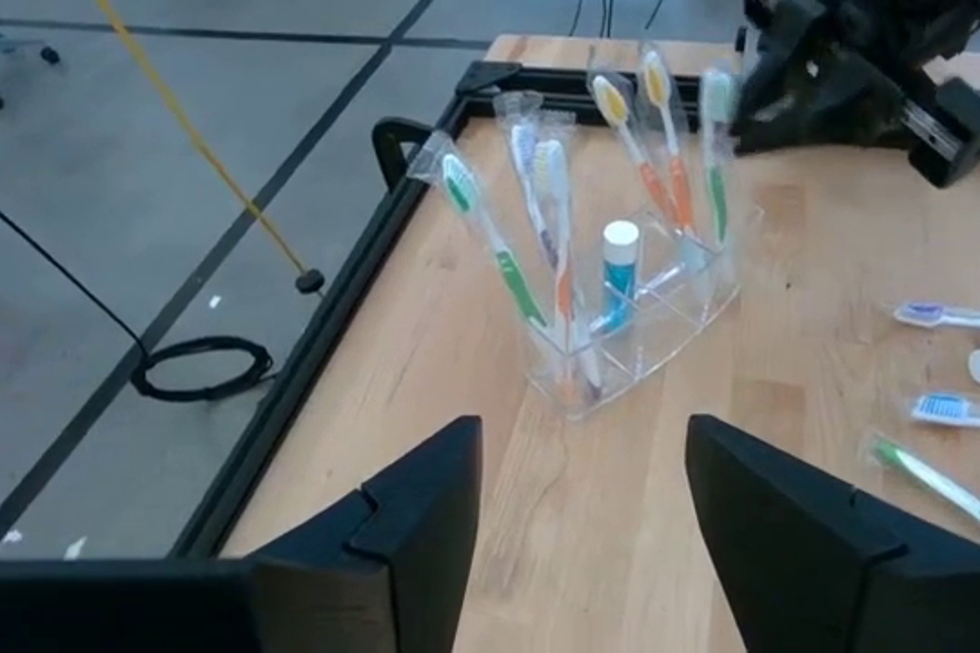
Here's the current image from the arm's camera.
L/R offset from the gripper to the blue-bristled toothbrush located at <944, 409>	253 mm to the right
the orange-and-white toothbrush located at <608, 98> lateral side vs the fingertips	Right
the orange-and-white toothbrush located at <608, 98> forward separation from the gripper tips along the gripper's axis	297 mm
TCP to the blue-bristled toothbrush located at <944, 409> along tool axis	234 mm
Image-frame vertical shift to point the jaws at the orange-and-white toothbrush located at <608, 98>	Up
